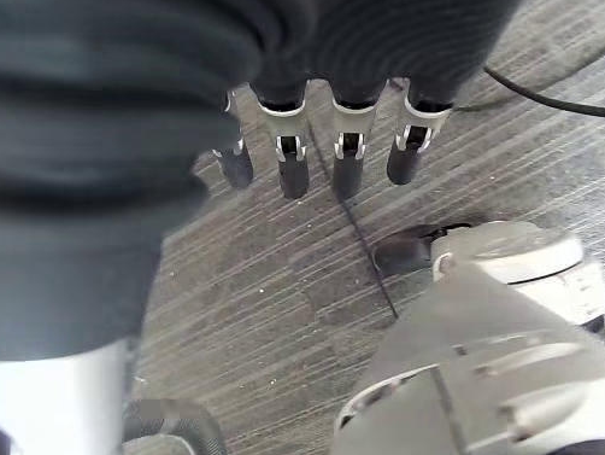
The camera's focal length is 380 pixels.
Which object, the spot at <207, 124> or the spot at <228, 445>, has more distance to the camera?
The spot at <228, 445>.
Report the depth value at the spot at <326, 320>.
637 mm.
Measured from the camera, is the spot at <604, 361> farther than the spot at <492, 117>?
Nope.
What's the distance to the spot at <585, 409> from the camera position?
112 mm.
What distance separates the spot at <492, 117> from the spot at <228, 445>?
724 mm.
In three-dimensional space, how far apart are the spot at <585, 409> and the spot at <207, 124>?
136 mm.
